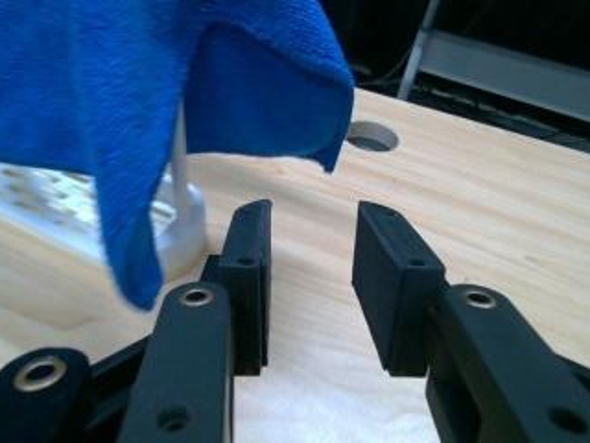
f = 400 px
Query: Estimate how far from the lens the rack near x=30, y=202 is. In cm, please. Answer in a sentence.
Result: In camera coordinates, the rack near x=30, y=202 has a depth of 23.0 centimeters.
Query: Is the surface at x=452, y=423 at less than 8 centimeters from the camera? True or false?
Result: true
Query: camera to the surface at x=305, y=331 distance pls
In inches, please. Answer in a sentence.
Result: From the viewpoint of this photo, the surface at x=305, y=331 is 8.0 inches away.
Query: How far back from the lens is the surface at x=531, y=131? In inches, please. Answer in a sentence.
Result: The surface at x=531, y=131 sits 68.5 inches from the camera.
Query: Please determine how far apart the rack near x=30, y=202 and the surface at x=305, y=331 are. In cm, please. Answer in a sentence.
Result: A straight line from the rack near x=30, y=202 to the surface at x=305, y=331 would be 17.6 centimeters long.
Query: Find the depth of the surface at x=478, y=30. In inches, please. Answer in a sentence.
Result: Along the camera's viewing axis, the surface at x=478, y=30 is 65.2 inches out.
